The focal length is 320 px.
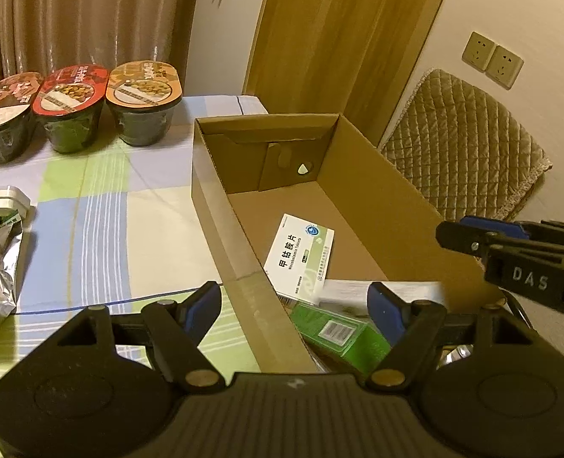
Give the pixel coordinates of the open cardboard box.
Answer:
(217, 212)

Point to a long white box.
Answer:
(348,293)

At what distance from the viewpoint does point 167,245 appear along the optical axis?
14.75 inches

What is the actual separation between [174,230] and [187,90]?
3.733 feet

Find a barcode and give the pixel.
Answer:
[340, 333]

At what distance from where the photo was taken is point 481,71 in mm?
609

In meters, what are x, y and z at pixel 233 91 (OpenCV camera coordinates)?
(-0.124, -0.343, 0.742)

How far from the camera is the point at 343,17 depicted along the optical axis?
1.990ft

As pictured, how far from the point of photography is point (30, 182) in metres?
0.373

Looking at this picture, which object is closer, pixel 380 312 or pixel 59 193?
pixel 380 312

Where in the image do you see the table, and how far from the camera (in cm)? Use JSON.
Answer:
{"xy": [102, 233], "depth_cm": 35.9}

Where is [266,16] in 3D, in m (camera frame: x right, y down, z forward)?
(-0.036, -0.435, 0.551)

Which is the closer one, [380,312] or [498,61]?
[380,312]

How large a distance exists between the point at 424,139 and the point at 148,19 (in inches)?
47.62

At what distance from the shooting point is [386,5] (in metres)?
0.610

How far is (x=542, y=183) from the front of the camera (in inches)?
21.04

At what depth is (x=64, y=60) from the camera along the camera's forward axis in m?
1.025

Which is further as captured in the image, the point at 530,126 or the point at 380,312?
the point at 530,126

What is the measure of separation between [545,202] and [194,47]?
1291mm

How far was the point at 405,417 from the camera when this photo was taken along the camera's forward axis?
0.049 m

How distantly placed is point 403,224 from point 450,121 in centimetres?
48.4
